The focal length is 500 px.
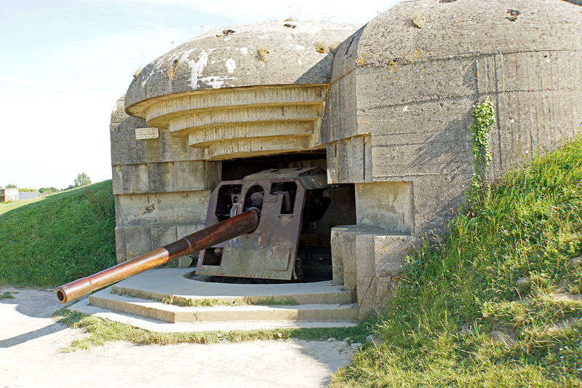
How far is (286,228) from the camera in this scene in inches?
209

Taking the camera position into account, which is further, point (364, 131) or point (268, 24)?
point (268, 24)

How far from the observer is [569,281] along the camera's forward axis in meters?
2.96

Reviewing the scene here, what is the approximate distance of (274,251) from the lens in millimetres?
5289

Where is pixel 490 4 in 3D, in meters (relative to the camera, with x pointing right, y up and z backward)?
(1.67, 1.59, -4.19)

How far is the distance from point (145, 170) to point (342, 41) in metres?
3.27

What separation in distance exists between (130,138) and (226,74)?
8.35ft

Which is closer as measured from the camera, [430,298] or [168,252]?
[430,298]

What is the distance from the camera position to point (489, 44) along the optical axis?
400 centimetres

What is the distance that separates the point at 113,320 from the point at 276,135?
2472mm

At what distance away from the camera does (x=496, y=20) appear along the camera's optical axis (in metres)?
4.04

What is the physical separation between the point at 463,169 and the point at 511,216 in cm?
56

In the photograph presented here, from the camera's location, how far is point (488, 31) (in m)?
4.02

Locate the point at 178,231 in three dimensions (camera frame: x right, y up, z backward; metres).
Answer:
(-1.52, -0.51, -6.79)

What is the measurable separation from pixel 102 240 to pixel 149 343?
411 cm

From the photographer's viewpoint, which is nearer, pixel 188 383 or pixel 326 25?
pixel 188 383

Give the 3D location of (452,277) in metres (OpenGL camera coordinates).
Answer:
(1.18, -0.61, -3.67)

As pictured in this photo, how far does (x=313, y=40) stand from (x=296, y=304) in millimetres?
2666

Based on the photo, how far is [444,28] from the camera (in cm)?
411

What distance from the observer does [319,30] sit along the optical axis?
5391 millimetres

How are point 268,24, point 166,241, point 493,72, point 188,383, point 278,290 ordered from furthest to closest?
point 166,241, point 268,24, point 278,290, point 493,72, point 188,383

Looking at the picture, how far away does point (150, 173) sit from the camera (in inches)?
269

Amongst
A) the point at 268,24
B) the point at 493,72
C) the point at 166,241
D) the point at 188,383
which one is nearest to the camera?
the point at 188,383
